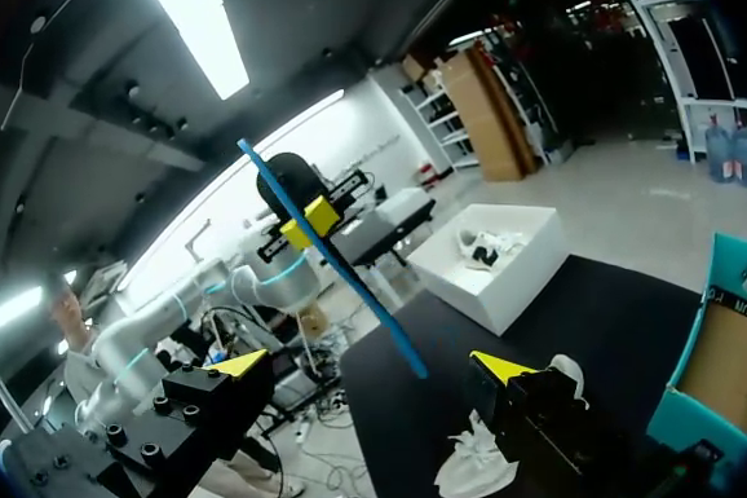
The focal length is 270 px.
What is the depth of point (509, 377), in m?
0.08
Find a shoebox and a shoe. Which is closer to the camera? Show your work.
Shoebox: pixel (491, 298), depth ≈ 51.7 cm
Shoe: pixel (486, 251), depth ≈ 73.5 cm
Compare the depths: 51.7 < 73.5
Answer: shoebox
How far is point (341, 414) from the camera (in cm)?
167.8
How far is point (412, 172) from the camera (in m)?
4.84
